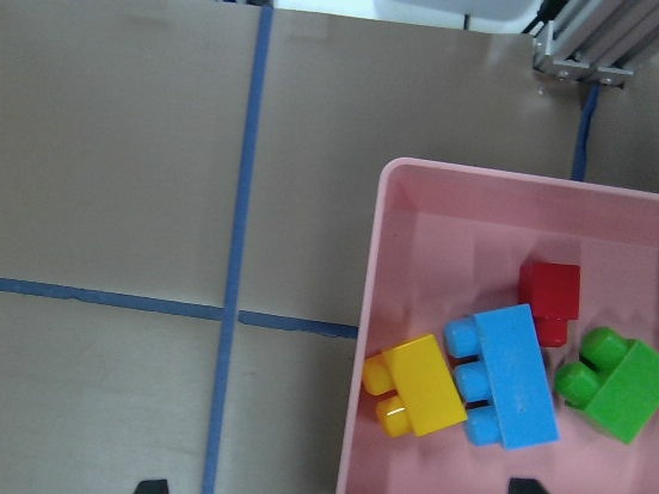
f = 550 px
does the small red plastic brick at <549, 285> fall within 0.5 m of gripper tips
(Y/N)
Y
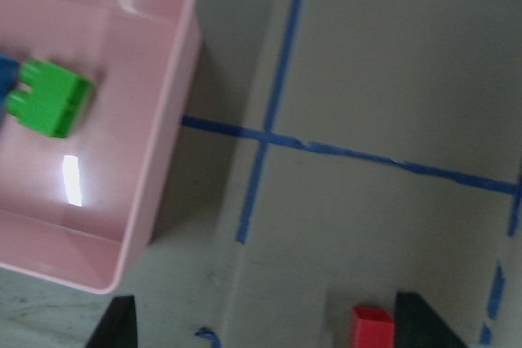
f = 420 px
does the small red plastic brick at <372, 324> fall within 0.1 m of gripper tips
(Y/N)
N
